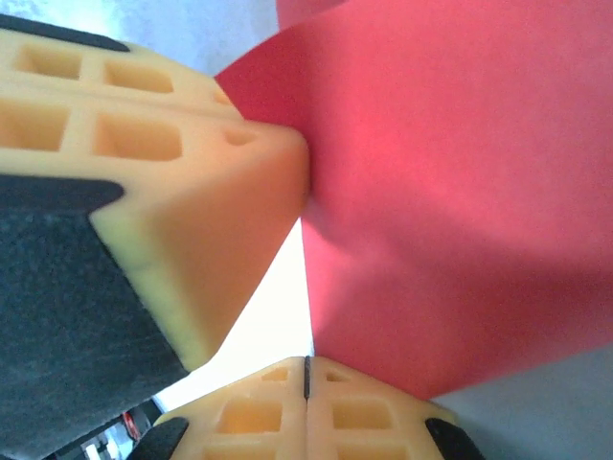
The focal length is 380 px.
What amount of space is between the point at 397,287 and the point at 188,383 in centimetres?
16.3

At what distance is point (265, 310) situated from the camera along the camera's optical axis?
0.104 m

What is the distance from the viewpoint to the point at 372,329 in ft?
0.237

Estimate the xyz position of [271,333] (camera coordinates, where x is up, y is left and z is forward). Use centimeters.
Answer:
(-2.8, 1.0, 10.6)

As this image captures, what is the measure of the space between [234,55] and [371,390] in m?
0.073

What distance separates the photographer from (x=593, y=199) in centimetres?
4.0

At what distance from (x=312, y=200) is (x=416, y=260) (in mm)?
23

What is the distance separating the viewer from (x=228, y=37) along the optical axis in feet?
0.257

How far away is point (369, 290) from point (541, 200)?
3.4 cm

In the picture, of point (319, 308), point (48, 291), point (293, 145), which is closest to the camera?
point (48, 291)

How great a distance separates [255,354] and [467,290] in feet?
0.265

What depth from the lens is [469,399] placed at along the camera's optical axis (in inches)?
2.42

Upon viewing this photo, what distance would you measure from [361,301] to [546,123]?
0.141 feet

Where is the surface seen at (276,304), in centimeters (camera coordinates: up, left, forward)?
(-1.8, 0.8, 9.9)

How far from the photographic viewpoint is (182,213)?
41 mm

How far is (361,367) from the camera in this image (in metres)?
0.078

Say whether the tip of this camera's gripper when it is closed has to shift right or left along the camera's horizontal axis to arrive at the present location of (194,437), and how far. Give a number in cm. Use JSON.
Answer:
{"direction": "left", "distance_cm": 1.8}

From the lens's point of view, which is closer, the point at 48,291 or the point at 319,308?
the point at 48,291

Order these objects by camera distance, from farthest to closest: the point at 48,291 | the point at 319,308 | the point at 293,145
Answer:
the point at 319,308 > the point at 293,145 > the point at 48,291

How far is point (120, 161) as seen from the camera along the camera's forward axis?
0.043 m

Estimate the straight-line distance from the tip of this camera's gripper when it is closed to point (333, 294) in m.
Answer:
0.028

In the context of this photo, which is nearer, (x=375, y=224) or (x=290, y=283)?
(x=375, y=224)

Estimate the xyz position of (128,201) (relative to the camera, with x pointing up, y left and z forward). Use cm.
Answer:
(0.3, 1.8, 3.8)

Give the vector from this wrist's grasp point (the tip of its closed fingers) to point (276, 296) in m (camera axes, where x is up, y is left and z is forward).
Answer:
(0.019, 0.009, 0.005)

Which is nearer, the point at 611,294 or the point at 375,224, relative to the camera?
the point at 611,294

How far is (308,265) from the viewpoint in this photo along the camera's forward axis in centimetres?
8.1
